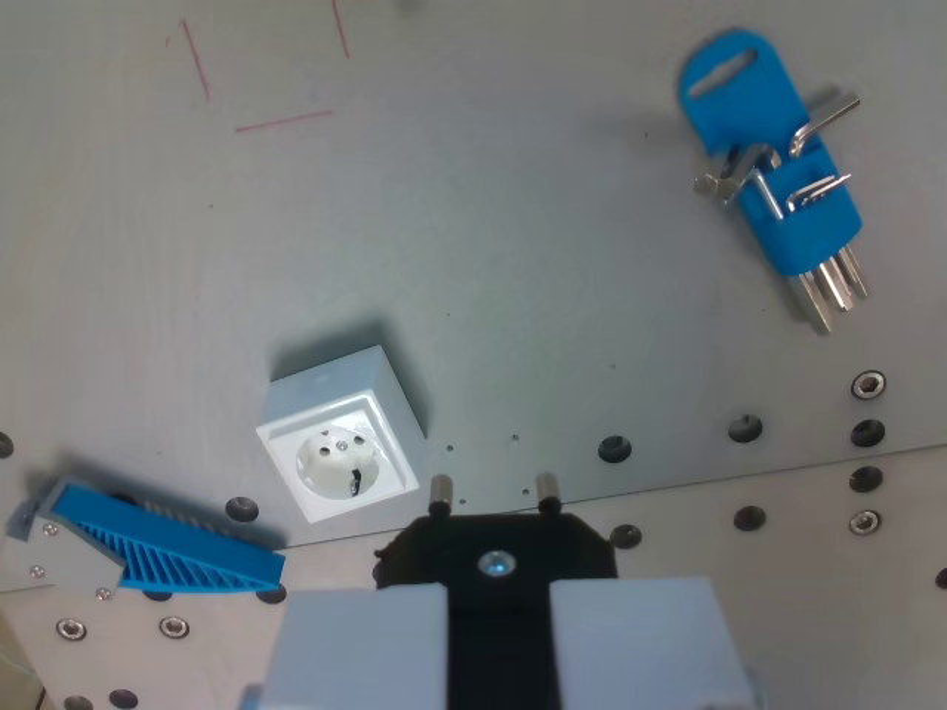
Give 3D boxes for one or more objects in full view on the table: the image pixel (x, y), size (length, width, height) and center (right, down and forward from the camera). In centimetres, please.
- blue hex key set: [768, 157], [13.6, 6.6, 4.0], [14.0, -7.2, 37.7] cm
- white power socket: [344, 435], [6.1, 5.8, 4.8], [-6.1, 3.5, 43.0] cm

